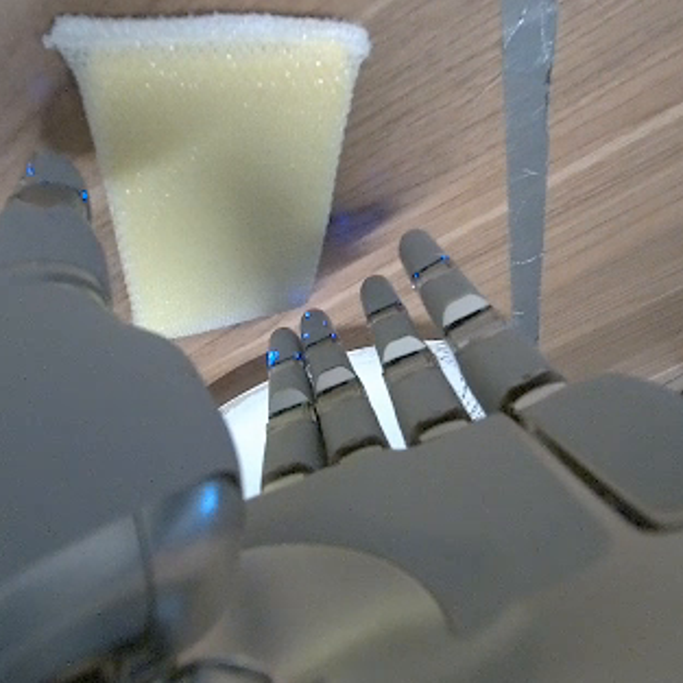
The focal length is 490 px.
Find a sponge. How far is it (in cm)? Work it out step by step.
Pixel: (212, 173)
Endpoints: (206, 16), (211, 330)
Size in the image = √((211 − 206)² + (330 − 16)²) = 314 px
Real size ≈ 10.7 cm
Distance from the camera = focal length × real size ÷ size in the image = 490 × 10.7 ÷ 314 = 16.7 cm
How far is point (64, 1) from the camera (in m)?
0.121
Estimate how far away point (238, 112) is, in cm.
14.2
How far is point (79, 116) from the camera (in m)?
0.141
